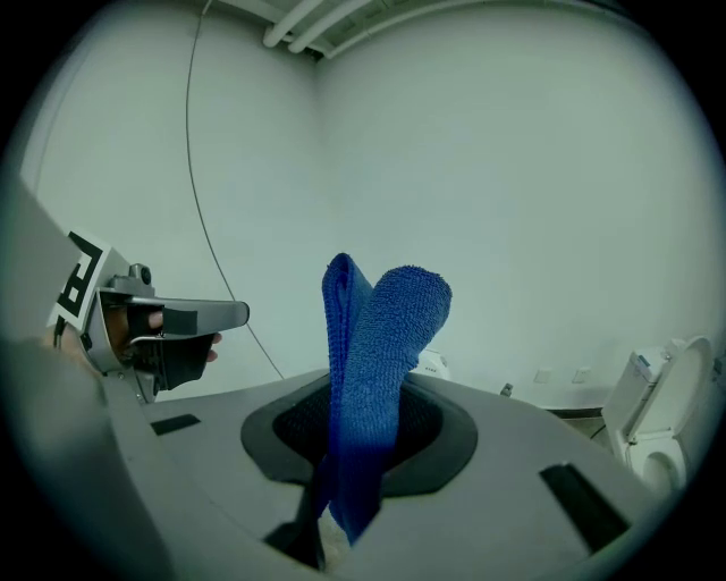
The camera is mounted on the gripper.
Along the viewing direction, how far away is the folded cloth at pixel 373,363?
roughly 0.071 m
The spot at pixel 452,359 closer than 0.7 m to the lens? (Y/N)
N
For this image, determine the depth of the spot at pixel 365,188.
roughly 0.895 m
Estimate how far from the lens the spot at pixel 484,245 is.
roughly 0.666 m
